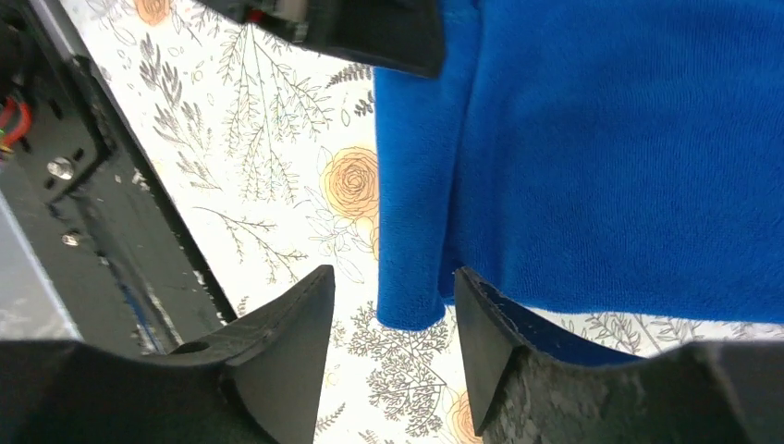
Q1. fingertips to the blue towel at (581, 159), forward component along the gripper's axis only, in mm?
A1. The blue towel at (581, 159) is 53 millimeters ahead.

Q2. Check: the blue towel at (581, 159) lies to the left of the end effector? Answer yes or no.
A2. No

